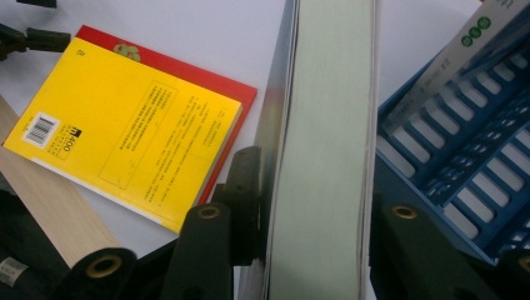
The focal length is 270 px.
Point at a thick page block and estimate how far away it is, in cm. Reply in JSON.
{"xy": [319, 155], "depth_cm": 6.6}
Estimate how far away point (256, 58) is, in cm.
33.0
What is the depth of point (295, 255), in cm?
6.2
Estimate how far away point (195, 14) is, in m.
0.350
